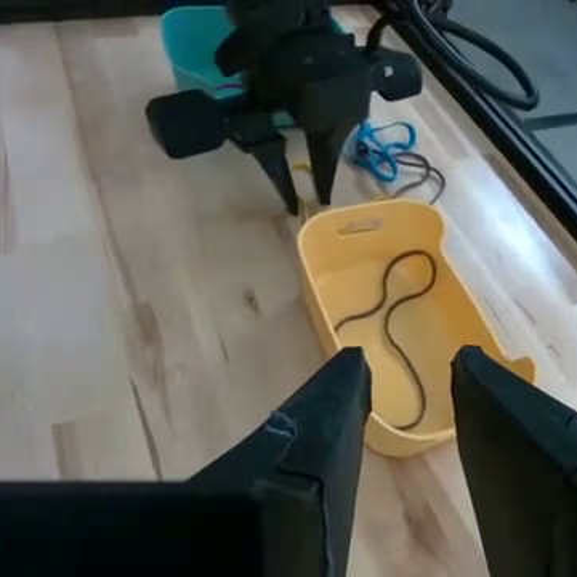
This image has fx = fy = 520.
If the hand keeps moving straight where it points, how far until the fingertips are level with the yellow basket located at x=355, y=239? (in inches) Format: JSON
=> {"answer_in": 9.7}
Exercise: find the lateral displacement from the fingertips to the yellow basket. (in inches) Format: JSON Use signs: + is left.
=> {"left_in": 0.8}
